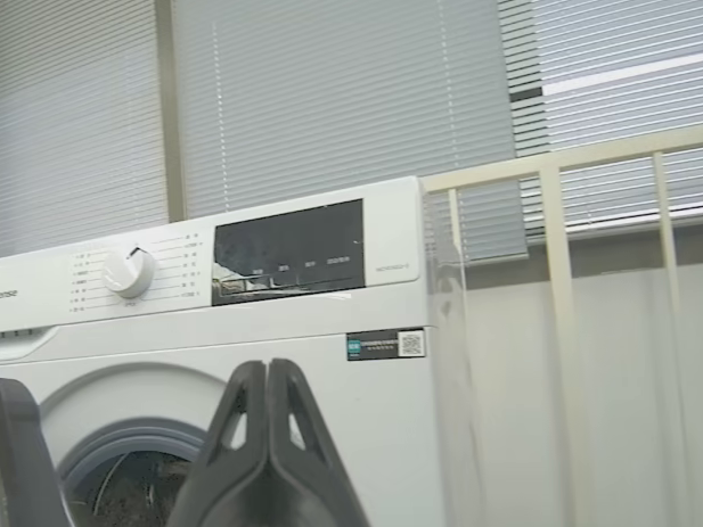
**Question:** Where in the image do you see the machine, and how far from the camera (in inches)? If it isn't there, say "NOT_FOUND".
**Answer:** (205,332), 19.4 inches

